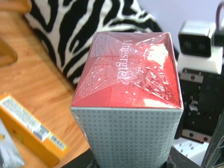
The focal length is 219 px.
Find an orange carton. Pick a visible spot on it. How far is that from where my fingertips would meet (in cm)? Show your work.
Where the fingertips would meet: pixel (133, 139), depth ≈ 14.9 cm
Orange carton: pixel (29, 130), depth ≈ 45.5 cm
Ahead = object depth - fingertip depth = 45.5 - 14.9 = 30.6 cm
Right of the fingertips ≈ -21.8 cm
Down from the fingertips ≈ 1.9 cm
Straight-line distance = √(ahead² + right² + down²) = √(30.6² + (-21.8)² + 1.9²) = 37.6 cm
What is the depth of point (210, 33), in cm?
26.3
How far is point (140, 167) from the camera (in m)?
0.094
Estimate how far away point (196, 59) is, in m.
0.293
